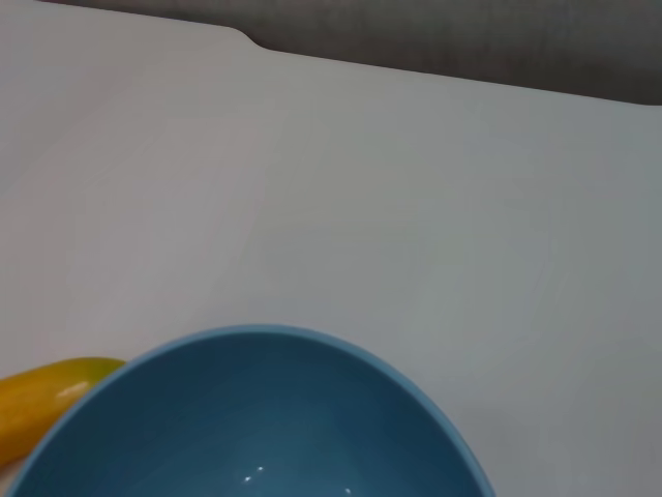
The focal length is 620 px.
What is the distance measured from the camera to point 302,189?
427 millimetres

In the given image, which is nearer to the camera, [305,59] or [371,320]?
[371,320]

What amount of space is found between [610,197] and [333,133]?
0.20 meters

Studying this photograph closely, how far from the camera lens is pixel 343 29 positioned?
0.55 metres

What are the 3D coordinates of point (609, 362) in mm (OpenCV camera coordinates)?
(133, 55, 311)

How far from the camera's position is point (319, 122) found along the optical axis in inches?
18.75

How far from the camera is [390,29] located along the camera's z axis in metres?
0.53

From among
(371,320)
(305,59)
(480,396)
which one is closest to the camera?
(480,396)

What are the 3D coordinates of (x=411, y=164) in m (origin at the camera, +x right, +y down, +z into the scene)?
(0.050, -0.059, 0.430)

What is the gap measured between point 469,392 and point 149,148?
0.31 m

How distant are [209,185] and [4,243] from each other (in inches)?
5.55

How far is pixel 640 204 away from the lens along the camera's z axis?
379mm

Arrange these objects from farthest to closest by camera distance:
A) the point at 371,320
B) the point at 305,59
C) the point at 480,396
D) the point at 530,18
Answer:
the point at 305,59
the point at 530,18
the point at 371,320
the point at 480,396

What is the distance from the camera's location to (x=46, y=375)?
309 millimetres

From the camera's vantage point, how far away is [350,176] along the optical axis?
43.0cm

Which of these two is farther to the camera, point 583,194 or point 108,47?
point 108,47

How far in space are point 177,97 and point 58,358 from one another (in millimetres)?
255

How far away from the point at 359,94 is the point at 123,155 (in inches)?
7.37

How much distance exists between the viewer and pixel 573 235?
36.9cm

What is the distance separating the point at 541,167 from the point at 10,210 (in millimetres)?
368

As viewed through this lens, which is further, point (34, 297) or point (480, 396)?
point (34, 297)

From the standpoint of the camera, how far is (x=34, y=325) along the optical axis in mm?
373

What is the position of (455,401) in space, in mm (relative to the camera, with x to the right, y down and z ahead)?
(57, 74, 306)
